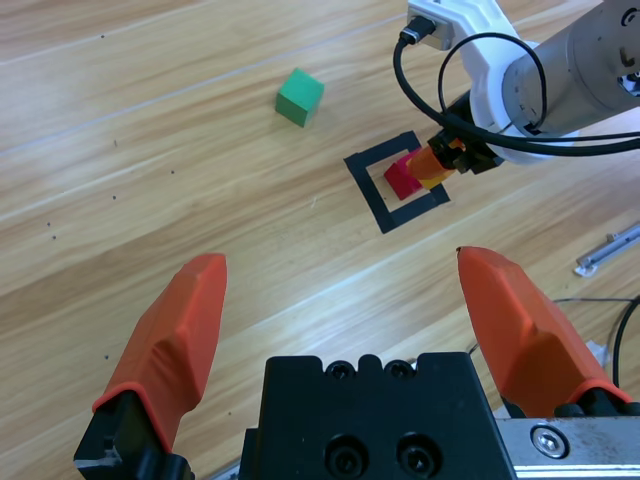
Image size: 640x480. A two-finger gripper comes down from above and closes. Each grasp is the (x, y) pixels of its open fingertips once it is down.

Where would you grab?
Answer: [[276, 89], [321, 117]]

